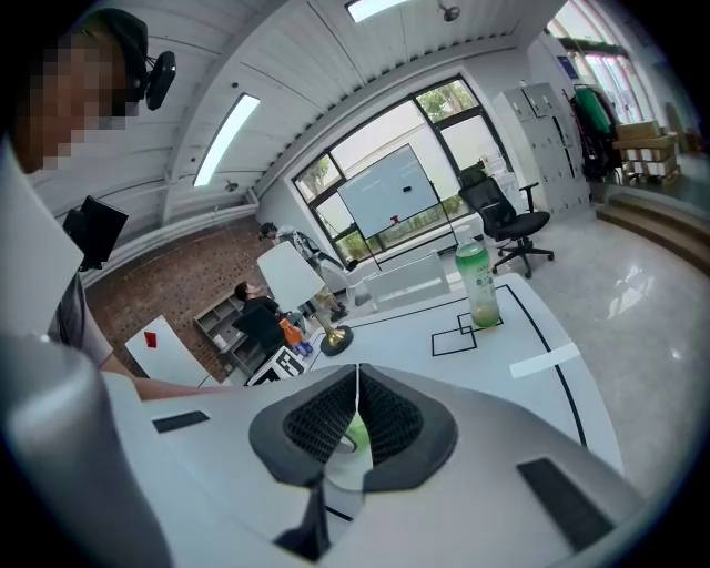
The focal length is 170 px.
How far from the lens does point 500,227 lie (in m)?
1.221

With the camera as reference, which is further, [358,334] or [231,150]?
[231,150]

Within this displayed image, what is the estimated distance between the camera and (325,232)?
10.457 feet

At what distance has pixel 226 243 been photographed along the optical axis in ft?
8.083

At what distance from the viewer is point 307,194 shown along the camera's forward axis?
2.926m

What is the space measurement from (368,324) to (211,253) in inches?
115.97

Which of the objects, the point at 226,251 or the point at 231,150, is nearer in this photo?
the point at 231,150

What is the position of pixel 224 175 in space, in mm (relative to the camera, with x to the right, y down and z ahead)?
(-1939, -1612, 1844)

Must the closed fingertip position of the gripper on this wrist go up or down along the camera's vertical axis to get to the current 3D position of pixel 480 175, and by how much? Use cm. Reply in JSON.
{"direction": "up", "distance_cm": 123.1}

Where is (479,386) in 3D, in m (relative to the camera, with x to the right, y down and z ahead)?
(0.203, 0.167, 0.212)

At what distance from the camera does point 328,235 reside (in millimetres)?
3216

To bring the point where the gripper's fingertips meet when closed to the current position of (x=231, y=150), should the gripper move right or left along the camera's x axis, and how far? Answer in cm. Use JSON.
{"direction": "left", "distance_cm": 156.8}

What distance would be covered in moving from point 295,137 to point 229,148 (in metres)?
1.073

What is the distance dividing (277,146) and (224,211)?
1.328 m

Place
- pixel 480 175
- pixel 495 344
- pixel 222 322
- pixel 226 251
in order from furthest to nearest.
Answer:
pixel 226 251, pixel 222 322, pixel 480 175, pixel 495 344

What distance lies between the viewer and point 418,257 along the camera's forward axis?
2517 mm

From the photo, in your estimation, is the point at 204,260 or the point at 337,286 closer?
the point at 204,260

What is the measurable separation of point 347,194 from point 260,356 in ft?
8.911

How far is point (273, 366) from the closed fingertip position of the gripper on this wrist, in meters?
0.155

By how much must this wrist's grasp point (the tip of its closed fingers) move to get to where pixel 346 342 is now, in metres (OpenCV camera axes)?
(-0.021, 0.129, 0.405)

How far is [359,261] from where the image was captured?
10.927 feet

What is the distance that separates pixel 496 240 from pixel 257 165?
11.172ft

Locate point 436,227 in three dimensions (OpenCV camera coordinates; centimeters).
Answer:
(135.5, -94.9, 257.2)

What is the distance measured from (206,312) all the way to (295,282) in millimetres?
2366

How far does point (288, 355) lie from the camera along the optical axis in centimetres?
25.3

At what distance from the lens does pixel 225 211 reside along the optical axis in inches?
86.73

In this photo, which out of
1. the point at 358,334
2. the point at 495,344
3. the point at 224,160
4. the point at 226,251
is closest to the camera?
the point at 495,344
